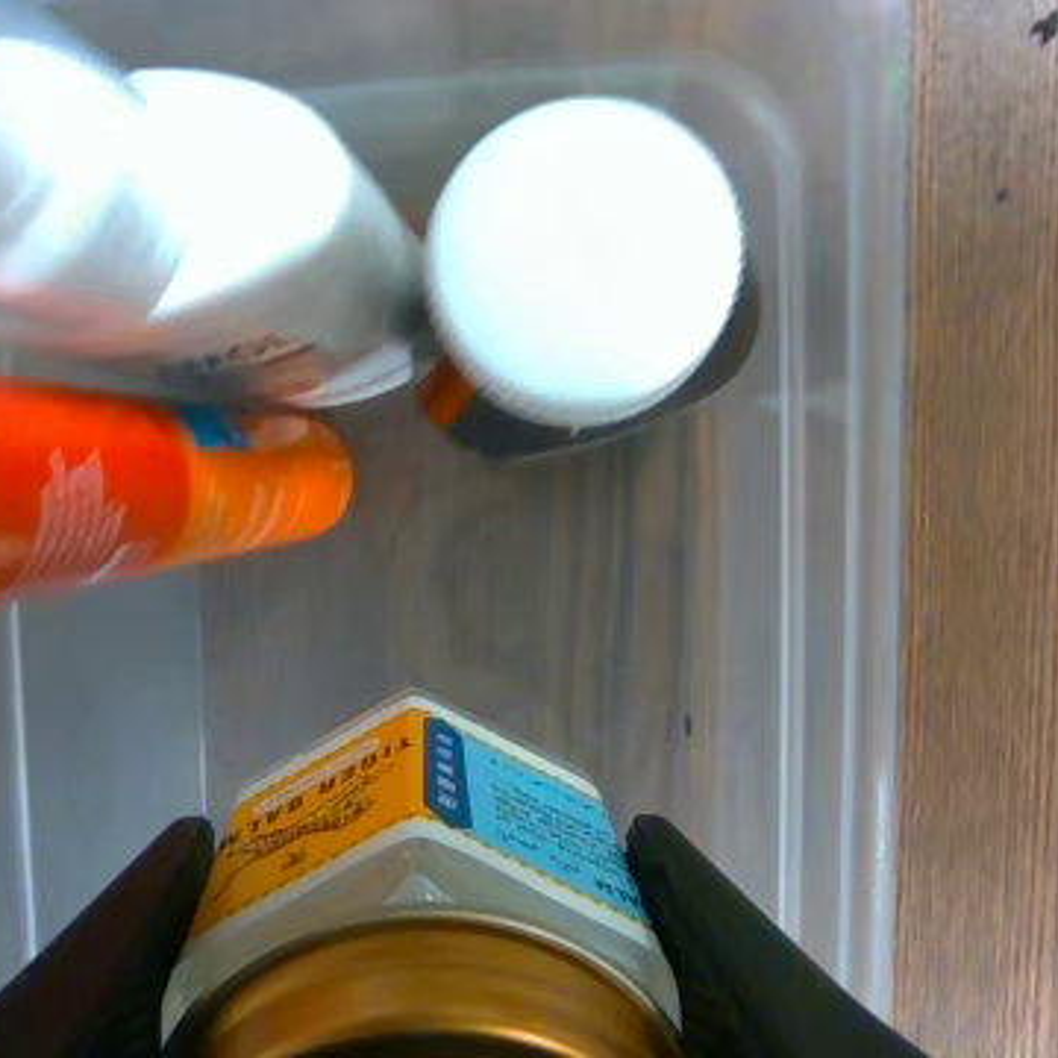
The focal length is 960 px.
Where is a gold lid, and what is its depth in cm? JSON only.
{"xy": [407, 985], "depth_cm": 6.3}
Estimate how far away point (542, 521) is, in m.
0.21
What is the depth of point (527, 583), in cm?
21.0
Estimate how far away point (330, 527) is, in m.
0.22
